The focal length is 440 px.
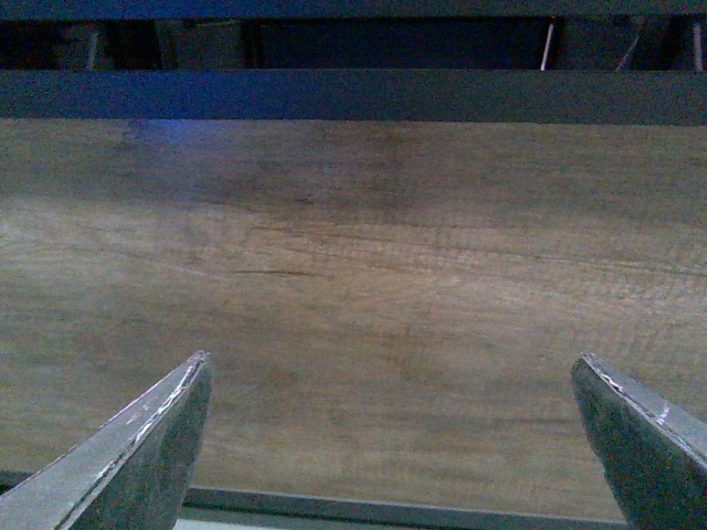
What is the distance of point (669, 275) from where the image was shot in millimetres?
314

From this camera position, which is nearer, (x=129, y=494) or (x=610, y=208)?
(x=129, y=494)

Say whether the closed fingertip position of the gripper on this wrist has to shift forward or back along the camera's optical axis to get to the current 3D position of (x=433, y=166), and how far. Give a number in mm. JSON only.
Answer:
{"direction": "forward", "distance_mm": 196}

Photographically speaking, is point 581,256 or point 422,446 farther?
point 422,446

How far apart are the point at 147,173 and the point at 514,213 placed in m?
0.266

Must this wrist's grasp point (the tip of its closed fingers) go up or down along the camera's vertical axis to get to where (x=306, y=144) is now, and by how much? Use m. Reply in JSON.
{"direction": "up", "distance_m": 0.108}

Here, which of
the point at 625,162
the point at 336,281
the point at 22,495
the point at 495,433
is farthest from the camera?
the point at 495,433

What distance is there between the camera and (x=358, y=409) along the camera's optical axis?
41.5 cm

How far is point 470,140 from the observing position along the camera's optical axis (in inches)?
11.20

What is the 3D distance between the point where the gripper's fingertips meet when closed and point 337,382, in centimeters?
31.1

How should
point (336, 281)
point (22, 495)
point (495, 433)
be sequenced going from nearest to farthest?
point (22, 495), point (336, 281), point (495, 433)

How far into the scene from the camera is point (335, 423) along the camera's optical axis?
427 mm

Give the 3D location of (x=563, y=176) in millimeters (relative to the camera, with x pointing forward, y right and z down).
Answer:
(289, 139, -62)

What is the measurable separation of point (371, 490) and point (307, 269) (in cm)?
27.7

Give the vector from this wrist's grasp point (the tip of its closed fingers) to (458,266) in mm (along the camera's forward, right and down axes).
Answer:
(230, 71, -25)

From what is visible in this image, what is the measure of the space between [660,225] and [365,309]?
218mm

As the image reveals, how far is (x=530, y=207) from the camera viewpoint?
11.89 inches

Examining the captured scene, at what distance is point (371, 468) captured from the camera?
45.5 centimetres

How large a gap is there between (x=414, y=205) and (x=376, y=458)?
27.4 centimetres

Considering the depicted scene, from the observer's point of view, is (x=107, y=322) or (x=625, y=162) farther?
(x=107, y=322)

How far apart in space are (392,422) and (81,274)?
0.307m

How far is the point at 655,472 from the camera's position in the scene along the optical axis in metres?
0.077

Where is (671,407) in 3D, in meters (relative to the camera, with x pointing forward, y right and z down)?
(0.079, 0.057, 0.025)

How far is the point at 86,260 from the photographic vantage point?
36.2 cm

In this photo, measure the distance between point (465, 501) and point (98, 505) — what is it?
1.570 feet

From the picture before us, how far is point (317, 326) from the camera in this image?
370mm

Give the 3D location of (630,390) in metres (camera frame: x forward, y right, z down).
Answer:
(0.084, 0.053, 0.023)
